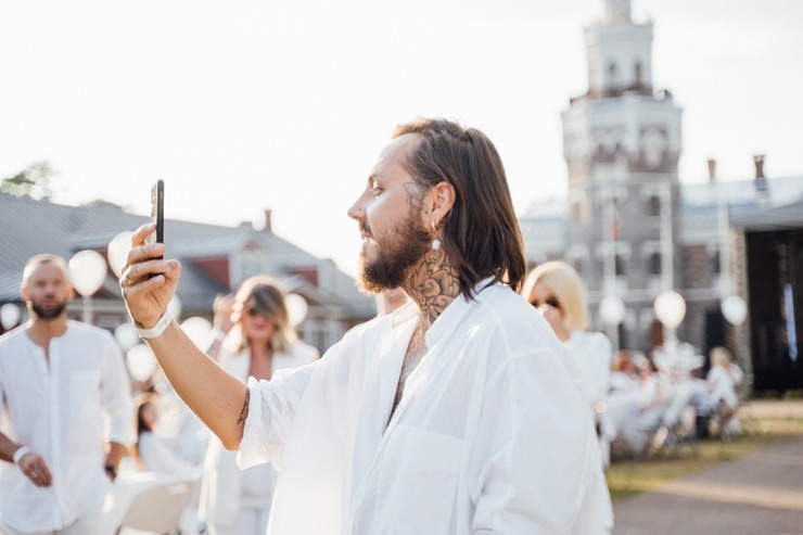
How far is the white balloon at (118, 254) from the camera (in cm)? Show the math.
Edge pixels: (130, 231), (116, 276)
True span ≈ 34.8 cm
Apparent span = √((130 - 116)² + (276 - 231)²) = 47 px
Focal length ≈ 990 px
Depth = focal length × true span / apparent span = 990 × 34.8 / 47 = 733.0 cm
